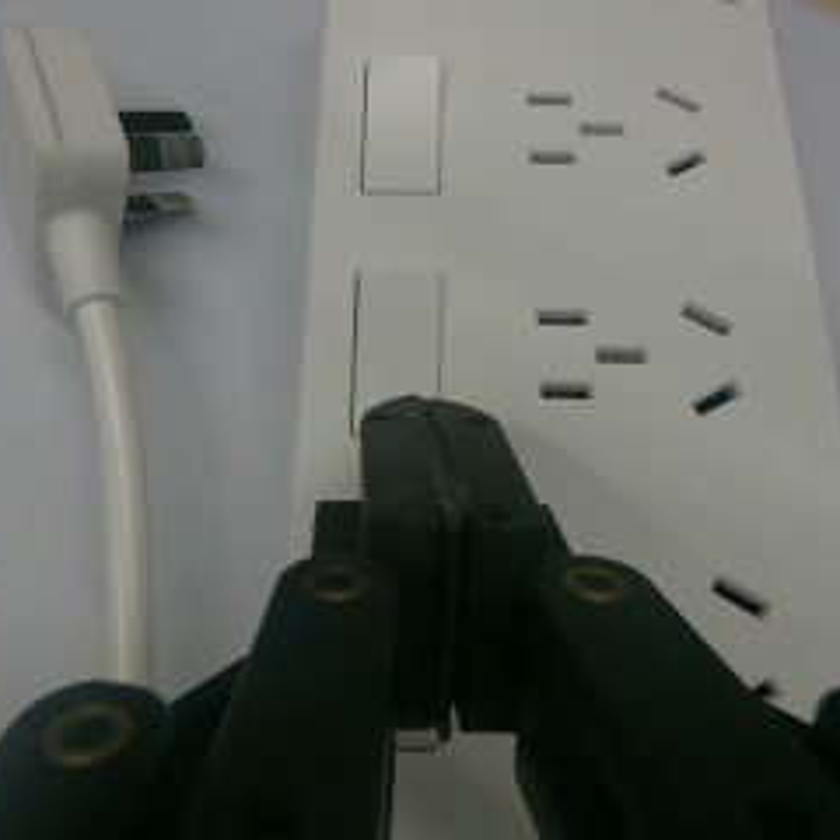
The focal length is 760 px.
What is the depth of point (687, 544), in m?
0.11
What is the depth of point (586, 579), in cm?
7.0
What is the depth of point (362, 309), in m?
0.12
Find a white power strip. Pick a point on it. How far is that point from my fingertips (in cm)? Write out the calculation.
Where the fingertips would meet: pixel (415, 463), depth ≈ 11.2 cm
White power strip: pixel (565, 285), depth ≈ 12.4 cm
Forward = object depth − fingertip depth = 12.4 − 11.2 = 1.2 cm
Right of the fingertips ≈ 2.5 cm
Down from the fingertips ≈ -2.8 cm
Straight-line distance = √(forward² + right² + down²) = √(1.2² + 2.5² + (-2.8)²) = 3.9 cm
